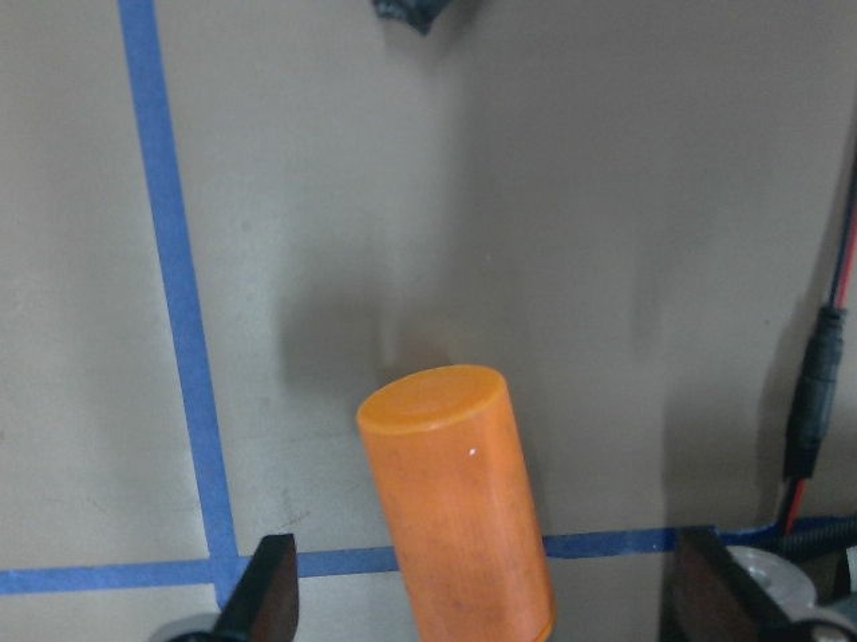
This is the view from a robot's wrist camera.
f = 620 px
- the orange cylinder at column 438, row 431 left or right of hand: Left
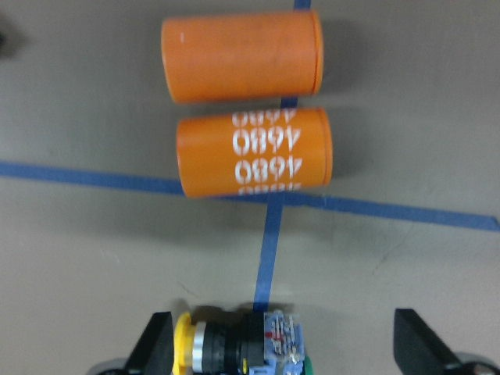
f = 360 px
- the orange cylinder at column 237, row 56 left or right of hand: Left
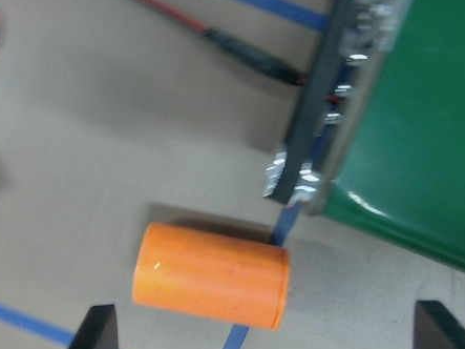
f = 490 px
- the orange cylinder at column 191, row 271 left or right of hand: Left
